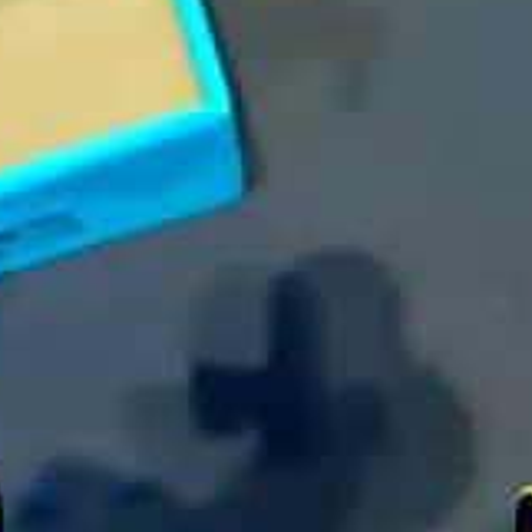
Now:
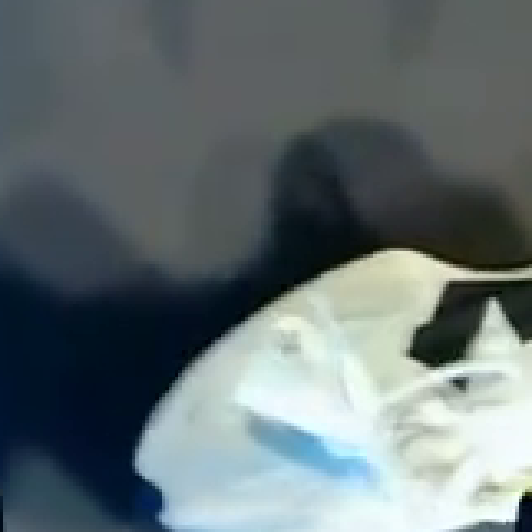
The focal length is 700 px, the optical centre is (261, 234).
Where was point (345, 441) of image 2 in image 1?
out of view
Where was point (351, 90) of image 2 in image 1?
out of view
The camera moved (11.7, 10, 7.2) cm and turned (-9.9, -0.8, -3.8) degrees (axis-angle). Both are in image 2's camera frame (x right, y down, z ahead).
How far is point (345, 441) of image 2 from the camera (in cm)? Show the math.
In image 1: out of view, so can't triangulate
Depth ≈ 22.4 cm
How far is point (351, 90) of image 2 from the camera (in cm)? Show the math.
In image 1: out of view, so can't triangulate
Depth ≈ 30.2 cm
